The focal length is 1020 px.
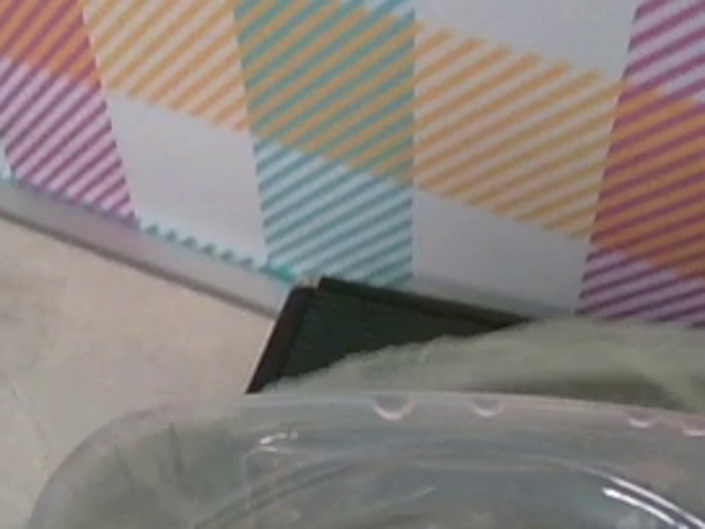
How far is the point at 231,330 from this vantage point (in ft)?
1.75

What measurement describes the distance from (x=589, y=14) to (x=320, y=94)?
0.452 ft

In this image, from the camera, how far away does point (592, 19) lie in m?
0.38

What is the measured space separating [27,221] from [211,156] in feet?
0.46

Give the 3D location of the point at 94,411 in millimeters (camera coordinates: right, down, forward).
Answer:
(-125, 73, 502)

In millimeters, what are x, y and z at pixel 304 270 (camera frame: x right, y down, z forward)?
(-26, 5, 569)

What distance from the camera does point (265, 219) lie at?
1.823ft

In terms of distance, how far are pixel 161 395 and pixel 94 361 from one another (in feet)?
0.14

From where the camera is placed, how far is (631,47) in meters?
0.38

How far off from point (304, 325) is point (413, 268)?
0.10m

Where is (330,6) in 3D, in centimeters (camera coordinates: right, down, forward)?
(-0.8, -10.5, 44.0)

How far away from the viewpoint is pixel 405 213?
501mm

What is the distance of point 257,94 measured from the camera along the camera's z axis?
0.49 meters

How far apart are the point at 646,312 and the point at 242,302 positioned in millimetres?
216

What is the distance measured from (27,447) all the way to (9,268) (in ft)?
0.40

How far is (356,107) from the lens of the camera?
0.47 meters

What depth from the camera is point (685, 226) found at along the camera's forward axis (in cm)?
42.4

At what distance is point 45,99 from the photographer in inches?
22.67
